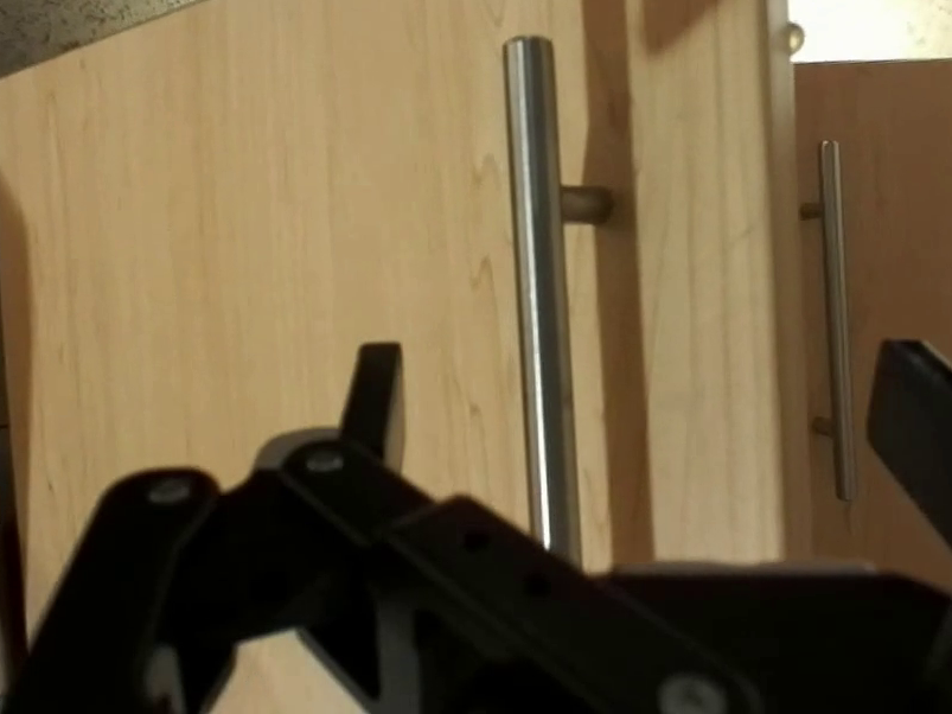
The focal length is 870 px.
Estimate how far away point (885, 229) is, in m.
0.53
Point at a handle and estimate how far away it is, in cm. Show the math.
Position in the image: (825, 211)
Edges: (819, 151), (837, 496)
Size in pixels = √((837 − 819)² + (496 − 151)²) = 345 px
Actual size ≈ 19.7 cm
Depth = focal length × actual size ÷ size in pixels = 870 × 19.7 ÷ 345 = 49.7 cm
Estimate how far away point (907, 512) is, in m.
0.53
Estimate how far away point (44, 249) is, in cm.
41.8
